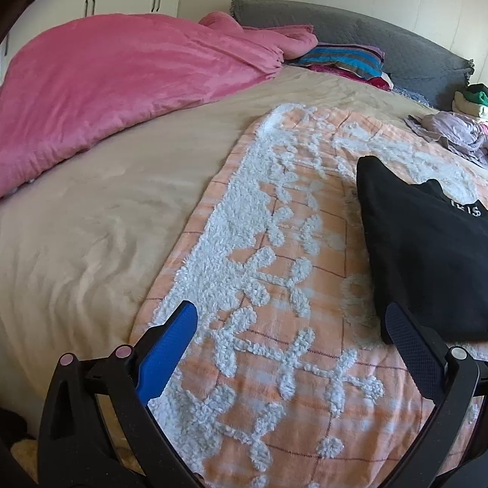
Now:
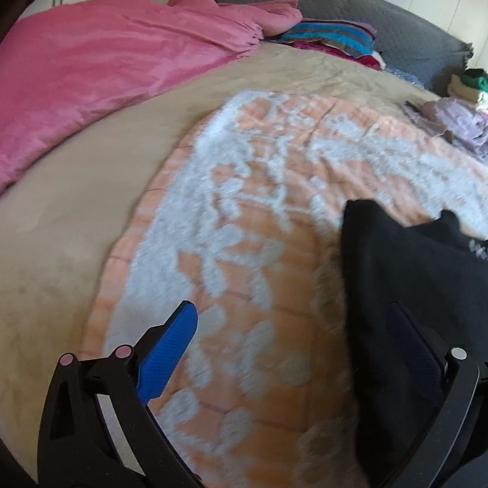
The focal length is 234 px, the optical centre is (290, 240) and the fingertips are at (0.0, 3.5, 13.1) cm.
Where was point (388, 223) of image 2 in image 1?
[383, 169]
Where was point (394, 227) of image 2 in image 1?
[387, 173]
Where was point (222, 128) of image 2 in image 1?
[272, 126]
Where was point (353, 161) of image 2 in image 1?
[363, 151]
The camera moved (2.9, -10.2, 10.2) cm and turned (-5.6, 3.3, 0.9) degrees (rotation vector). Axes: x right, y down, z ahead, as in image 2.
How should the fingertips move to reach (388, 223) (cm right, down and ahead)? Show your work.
Match in image 1: (383, 169)
Lens distortion: too large to triangulate
Depth ≈ 15.4 cm
Right of the camera ≈ 6.9 cm
Down from the camera ≈ -1.1 cm
From the fingertips = (right, down, depth) − fingertips = (6.9, -1.1, 15.4) − (0.0, 3.5, 13.1) = (6.9, -4.6, 2.3) cm
Between the fingers? no
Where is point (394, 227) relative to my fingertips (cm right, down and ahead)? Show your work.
Match in image 1: (387, 173)
Lens distortion: too large to triangulate
Depth ≈ 15.7 cm
Right of the camera ≈ 7.5 cm
Down from the camera ≈ -0.9 cm
From the fingertips = (right, down, depth) − fingertips = (7.5, -0.9, 15.7) − (0.0, 3.5, 13.1) = (7.5, -4.4, 2.6) cm
Between the fingers? no
